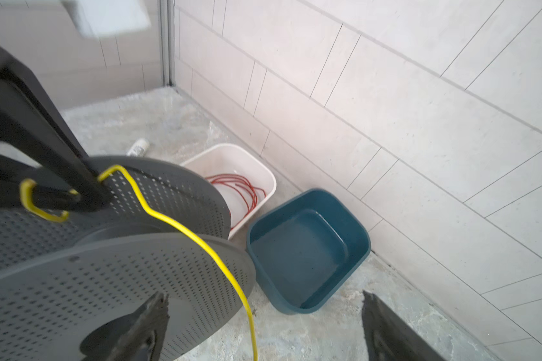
- Tell me the sideways distance I'd have to cover to line up with the dark blue bin at x=307, y=242. No need to be exact. Tell me briefly.
- Just about 10 cm to the right.
- What's the remaining forward stroke to the dark blue bin at x=307, y=242? No need to be exact. Tell me briefly.
- Roughly 30 cm.
